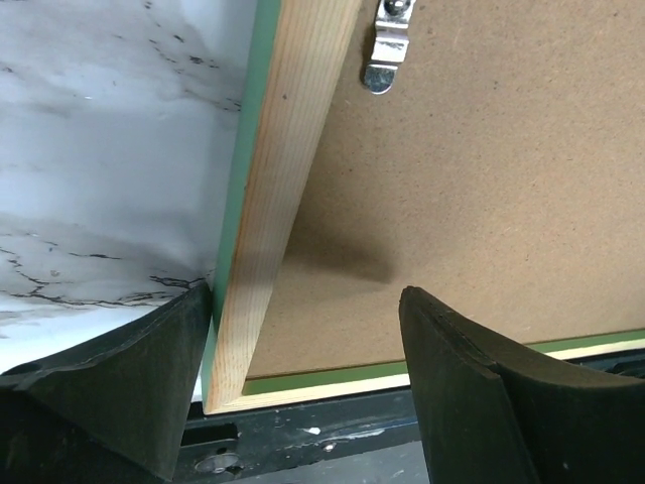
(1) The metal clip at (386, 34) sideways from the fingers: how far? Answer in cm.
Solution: 2 cm right
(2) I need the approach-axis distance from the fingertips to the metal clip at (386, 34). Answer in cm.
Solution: About 2 cm
